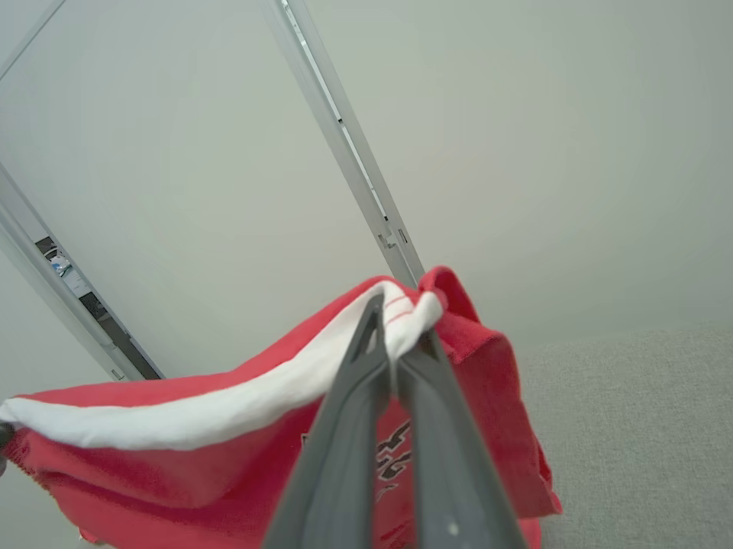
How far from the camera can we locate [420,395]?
0.072 metres

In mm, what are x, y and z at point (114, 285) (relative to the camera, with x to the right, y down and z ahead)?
(-820, 36, 1248)

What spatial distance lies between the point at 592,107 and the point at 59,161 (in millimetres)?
1340

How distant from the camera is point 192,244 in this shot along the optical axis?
1.049 m

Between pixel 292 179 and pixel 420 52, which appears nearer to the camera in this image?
pixel 420 52

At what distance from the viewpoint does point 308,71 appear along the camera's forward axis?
73.2 centimetres

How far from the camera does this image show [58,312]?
122.4cm

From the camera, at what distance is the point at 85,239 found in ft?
3.910

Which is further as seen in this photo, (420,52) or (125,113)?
(125,113)

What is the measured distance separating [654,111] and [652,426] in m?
0.513

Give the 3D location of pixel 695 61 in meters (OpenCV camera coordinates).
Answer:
(0.496, -0.323, 0.531)

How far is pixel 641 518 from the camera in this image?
0.272m

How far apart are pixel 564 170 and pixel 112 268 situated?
1.295 m

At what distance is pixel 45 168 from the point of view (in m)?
1.114

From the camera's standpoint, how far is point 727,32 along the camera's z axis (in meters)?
0.503

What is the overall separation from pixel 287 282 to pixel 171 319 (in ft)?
1.603

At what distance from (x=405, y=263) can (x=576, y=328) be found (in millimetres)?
392

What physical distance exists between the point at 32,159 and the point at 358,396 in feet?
4.851

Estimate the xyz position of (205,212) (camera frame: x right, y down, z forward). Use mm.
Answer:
(-411, -160, 983)

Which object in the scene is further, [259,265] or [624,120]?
[259,265]

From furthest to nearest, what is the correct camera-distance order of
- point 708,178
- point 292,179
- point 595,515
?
point 292,179
point 708,178
point 595,515

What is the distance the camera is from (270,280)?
40.08 inches

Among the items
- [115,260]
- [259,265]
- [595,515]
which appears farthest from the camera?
[115,260]
